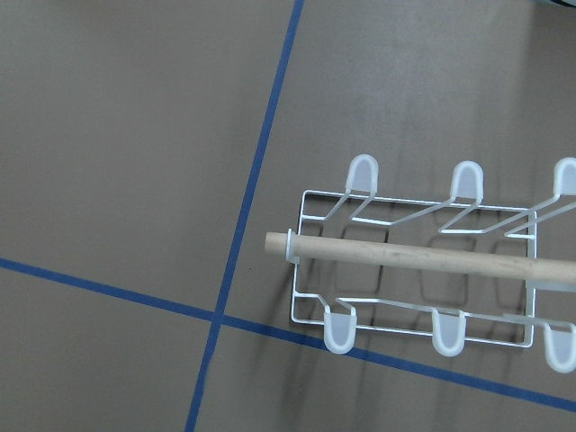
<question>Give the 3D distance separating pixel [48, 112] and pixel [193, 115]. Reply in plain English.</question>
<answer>About 6.7 in, straight-line.</answer>
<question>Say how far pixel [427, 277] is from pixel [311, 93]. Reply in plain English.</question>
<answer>Looks like 8.9 in.</answer>
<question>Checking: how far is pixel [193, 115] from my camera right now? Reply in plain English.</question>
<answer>The depth is 17.9 in.</answer>
